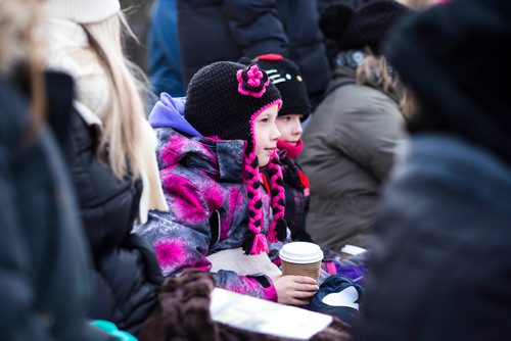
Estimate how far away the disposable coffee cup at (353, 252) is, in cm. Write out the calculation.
Edge pixels: (341, 255), (366, 249)
Actual span ≈ 5.9 cm
Span in pixels = sqrt((366 - 341)^2 + (255 - 249)^2) = 26 px
Focal length ≈ 2410 px
Distance = focal length * actual span / span in pixels = 2410 * 5.9 / 26 = 546.9 cm
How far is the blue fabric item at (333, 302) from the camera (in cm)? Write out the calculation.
Edge pixels: (312, 297), (357, 314)
Actual span ≈ 10.1 cm
Span in pixels = sqrt((357 - 312)^2 + (314 - 297)^2) = 48 px
Distance = focal length * actual span / span in pixels = 2410 * 10.1 / 48 = 507.1 cm
